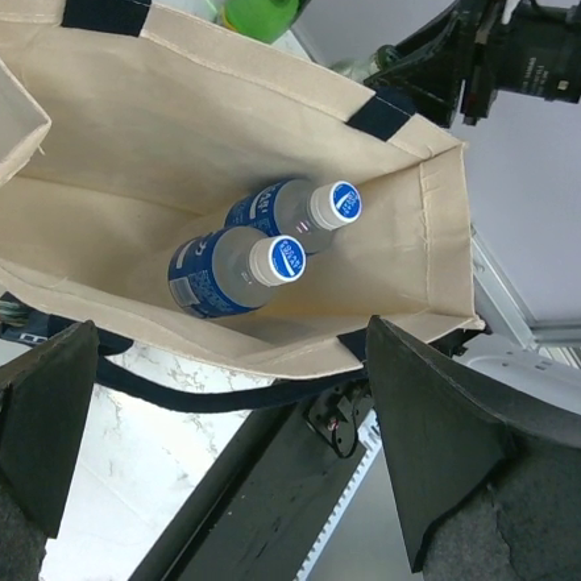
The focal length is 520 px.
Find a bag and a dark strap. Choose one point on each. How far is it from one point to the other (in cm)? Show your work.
Bag: pixel (88, 119), depth ≈ 35.3 cm
Dark strap: pixel (103, 1), depth ≈ 23.0 cm
Difference across the image ≈ 4.5 cm
Depth difference = 35.3 - 23.0 = 12.3 cm
Straight-line distance = √(difference across the image² + depth difference²) = √(4.5² + 12.3²) = 13.1 cm
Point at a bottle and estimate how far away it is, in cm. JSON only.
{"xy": [294, 208], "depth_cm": 38.3}
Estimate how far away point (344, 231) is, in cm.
41.6
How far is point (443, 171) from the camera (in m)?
0.370
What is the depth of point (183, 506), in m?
0.487
